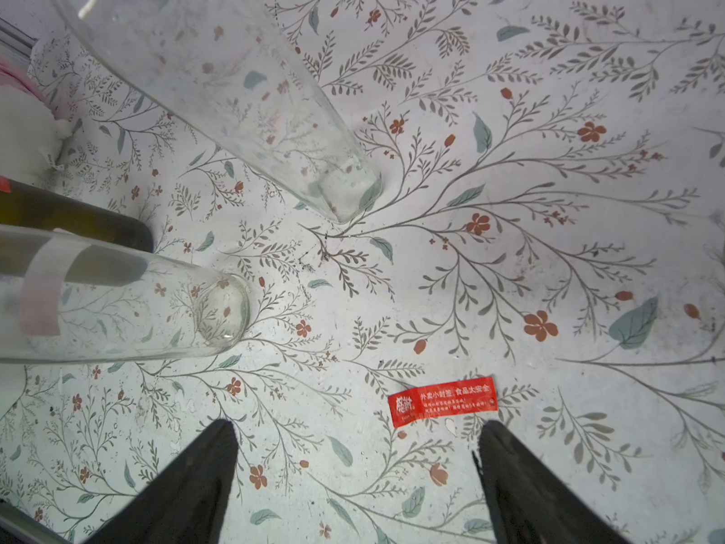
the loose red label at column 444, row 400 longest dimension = 7.3 cm.
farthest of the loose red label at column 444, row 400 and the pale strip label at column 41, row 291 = The loose red label.
